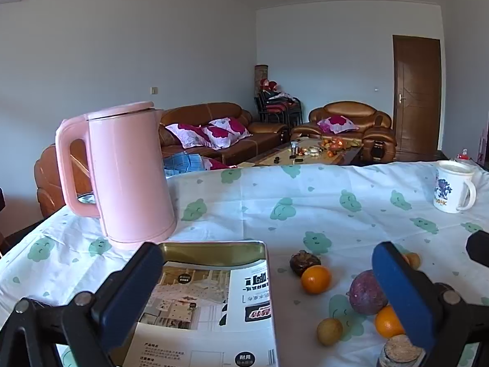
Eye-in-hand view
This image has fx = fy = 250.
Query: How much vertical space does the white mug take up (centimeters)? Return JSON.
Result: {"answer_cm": 9.2}
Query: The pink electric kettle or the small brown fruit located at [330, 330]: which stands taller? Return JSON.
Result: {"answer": "pink electric kettle"}
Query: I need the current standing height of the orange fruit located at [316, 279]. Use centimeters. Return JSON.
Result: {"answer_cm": 2.8}
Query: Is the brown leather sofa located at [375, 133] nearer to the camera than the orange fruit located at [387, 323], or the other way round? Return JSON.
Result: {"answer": "orange fruit"}
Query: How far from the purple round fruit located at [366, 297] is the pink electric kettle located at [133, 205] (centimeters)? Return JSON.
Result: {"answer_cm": 34.7}
